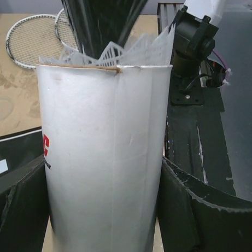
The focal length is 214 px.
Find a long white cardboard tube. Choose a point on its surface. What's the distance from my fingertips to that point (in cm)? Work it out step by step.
Where the fingertips would meet: pixel (104, 157), depth ~ 14.8 cm
Long white cardboard tube: pixel (103, 154), depth ~ 8.2 cm
Ahead = object depth - fingertip depth = 8.2 - 14.8 = -6.6 cm
Right of the fingertips ~ 0.3 cm
Down from the fingertips ~ -1.2 cm
Straight-line distance = sqrt(ahead**2 + right**2 + down**2) = sqrt((-6.6)**2 + 0.3**2 + (-1.2)**2) = 6.7 cm
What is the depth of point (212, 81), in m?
0.490
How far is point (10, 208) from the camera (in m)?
0.078
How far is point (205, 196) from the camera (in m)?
0.076
